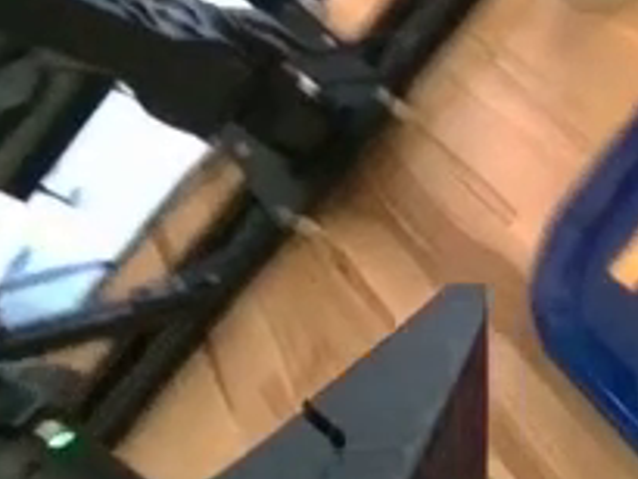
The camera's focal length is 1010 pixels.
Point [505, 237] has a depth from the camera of 59.1 centimetres.
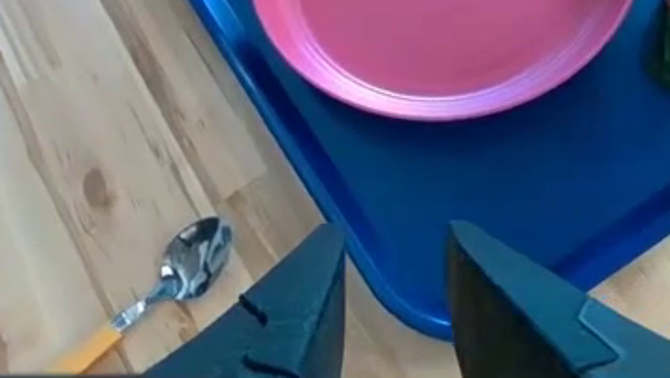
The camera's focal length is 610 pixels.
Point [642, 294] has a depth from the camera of 34.5 centimetres.
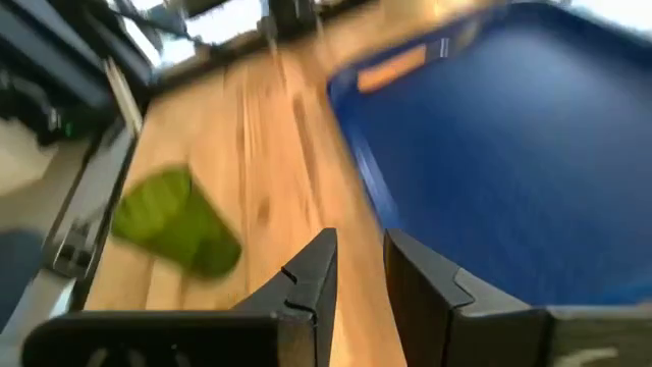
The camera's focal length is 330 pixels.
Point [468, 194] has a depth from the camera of 33.4 centimetres.
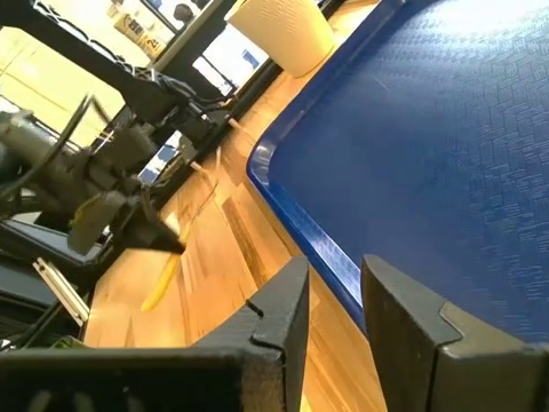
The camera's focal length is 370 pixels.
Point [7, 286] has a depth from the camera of 252.4 centimetres.
